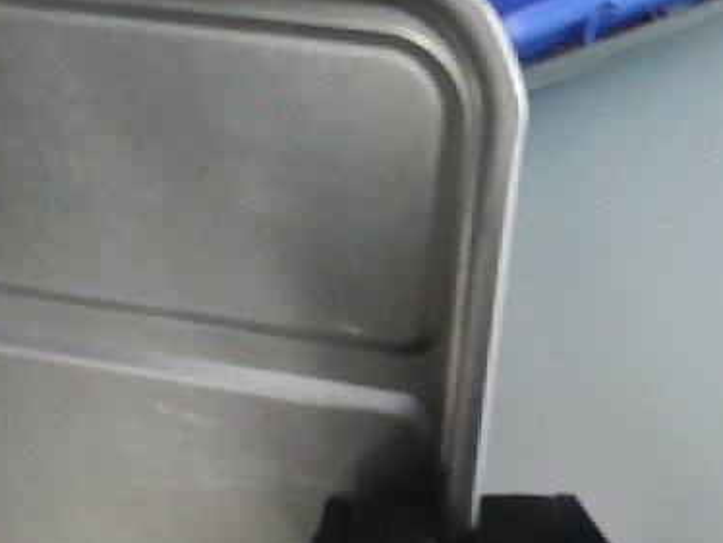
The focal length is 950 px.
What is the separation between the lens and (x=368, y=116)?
0.107 metres

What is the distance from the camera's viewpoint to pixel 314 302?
11.8 cm

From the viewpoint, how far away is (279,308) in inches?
4.64

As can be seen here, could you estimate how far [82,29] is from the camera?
11.2cm

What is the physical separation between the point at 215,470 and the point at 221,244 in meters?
0.030

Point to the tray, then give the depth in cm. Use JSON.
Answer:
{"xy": [134, 184], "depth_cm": 11.9}

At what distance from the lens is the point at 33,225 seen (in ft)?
0.398

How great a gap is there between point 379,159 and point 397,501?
0.039 metres

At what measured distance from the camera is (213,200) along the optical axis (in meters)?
0.117

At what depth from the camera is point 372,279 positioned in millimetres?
116

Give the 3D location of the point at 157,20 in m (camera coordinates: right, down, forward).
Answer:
(-0.023, -0.028, 0.110)

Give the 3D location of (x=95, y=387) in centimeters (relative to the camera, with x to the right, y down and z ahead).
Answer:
(-3.4, 1.5, 12.6)

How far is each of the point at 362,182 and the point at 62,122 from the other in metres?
0.037

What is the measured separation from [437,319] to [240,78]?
3.6 centimetres

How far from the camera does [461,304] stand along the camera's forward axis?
4.43 inches
